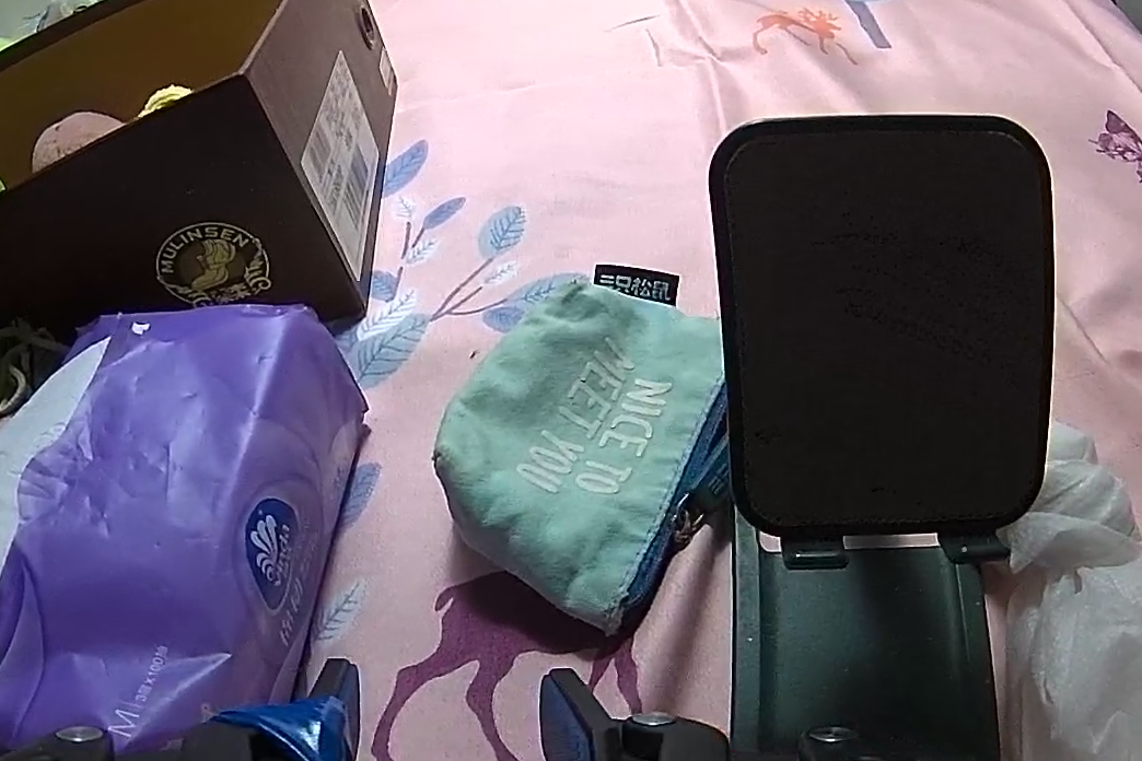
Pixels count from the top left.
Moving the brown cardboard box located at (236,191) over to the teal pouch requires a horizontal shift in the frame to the right.
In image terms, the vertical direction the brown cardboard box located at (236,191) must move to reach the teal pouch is down.
